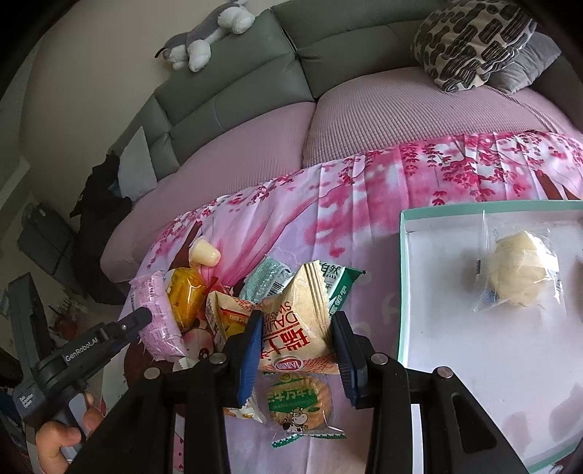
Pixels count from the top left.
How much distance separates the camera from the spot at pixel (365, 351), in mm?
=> Somewhere near 81 mm.
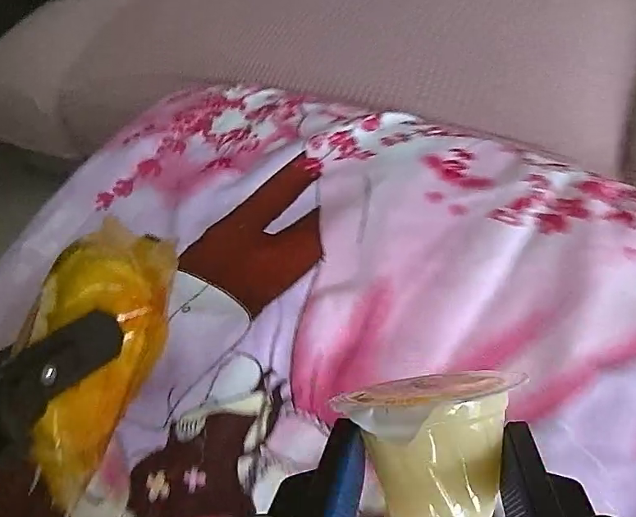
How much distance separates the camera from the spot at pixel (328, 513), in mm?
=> Somewhere near 83 mm.
